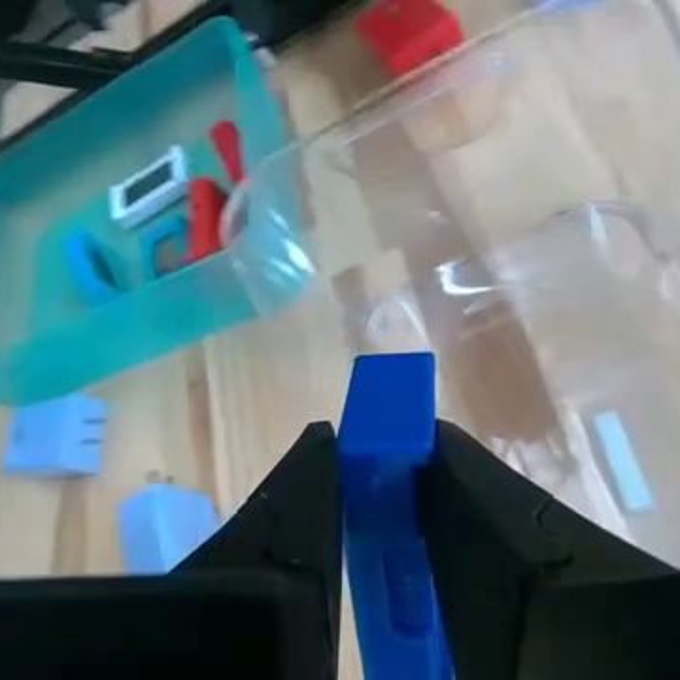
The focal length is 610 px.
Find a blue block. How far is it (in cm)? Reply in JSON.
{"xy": [165, 516], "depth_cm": 28.1}
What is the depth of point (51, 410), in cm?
37.3
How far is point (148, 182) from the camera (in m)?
0.439
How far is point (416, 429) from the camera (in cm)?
9.7
